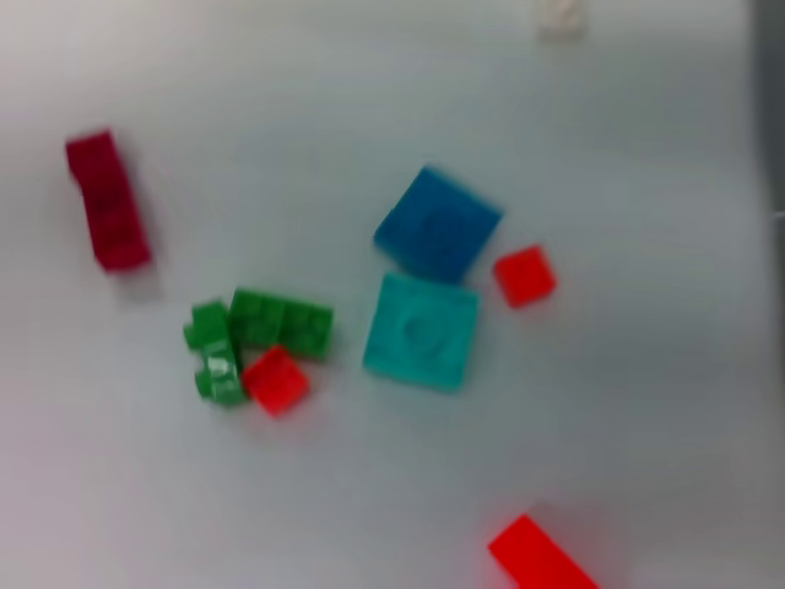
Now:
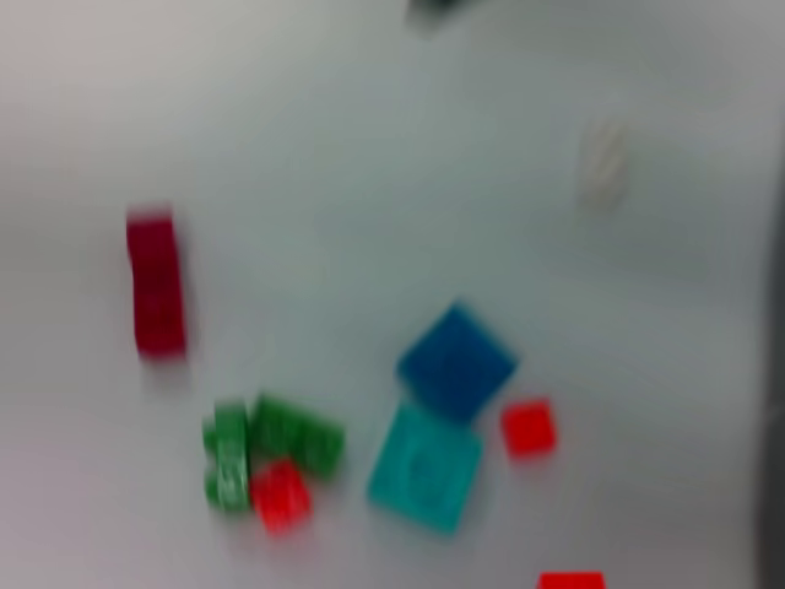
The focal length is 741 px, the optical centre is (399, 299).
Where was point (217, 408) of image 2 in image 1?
[195, 309]
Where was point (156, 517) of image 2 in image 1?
[150, 423]
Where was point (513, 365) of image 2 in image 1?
[499, 215]
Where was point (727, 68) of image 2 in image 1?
out of view
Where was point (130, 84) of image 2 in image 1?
out of view
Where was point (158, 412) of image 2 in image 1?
[132, 319]
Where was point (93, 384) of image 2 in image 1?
[57, 301]
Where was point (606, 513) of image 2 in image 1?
[617, 346]
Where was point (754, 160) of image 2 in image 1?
out of view
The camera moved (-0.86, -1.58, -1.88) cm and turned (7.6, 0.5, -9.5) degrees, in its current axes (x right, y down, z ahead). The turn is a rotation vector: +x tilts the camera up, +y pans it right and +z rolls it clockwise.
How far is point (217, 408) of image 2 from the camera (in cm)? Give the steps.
Same point in image 1: (195, 309)
Lens distortion: small
With the camera's turn undone = (195, 309) rotated by (-7.6, -0.5, 9.5) degrees = (179, 373)
Shift in x = 179 - 217 = -38 px
Pixels from centre = 179 - 399 = -220 px
Depth = (focal length × move right - pixels from centre × move ahead) / shift = (741 × (-0.86) - (-220) × (-1.88)) / (-38) = (-637.26 - 413.6) / (-38) = -1050.86 / (-38) = 27.7 cm
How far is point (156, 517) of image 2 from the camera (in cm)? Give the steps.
Same point in image 1: (150, 423)
Lens distortion: small
With the camera's turn undone = (150, 423) rotated by (-7.6, -0.5, 9.5) degrees = (110, 482)
Shift in x = 110 - 156 = -46 px
Pixels from centre = 110 - 399 = -289 px
Depth = (focal length × move right - pixels from centre × move ahead) / shift = (741 × (-0.86) - (-289) × (-1.88)) / (-46) = (-637.26 - 543.32) / (-46) = -1180.58 / (-46) = 25.7 cm
